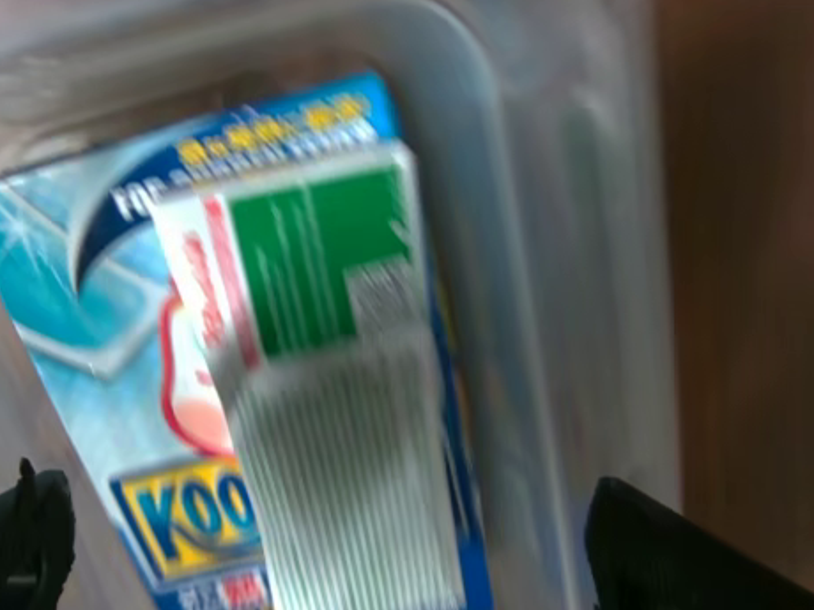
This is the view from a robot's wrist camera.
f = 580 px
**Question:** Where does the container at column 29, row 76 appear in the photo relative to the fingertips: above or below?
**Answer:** Above.

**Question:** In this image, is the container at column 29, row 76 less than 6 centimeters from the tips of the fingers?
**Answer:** No.

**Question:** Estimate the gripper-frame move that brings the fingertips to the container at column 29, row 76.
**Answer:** 8.0 centimeters left / 6.5 centimeters up / 9.1 centimeters forward.

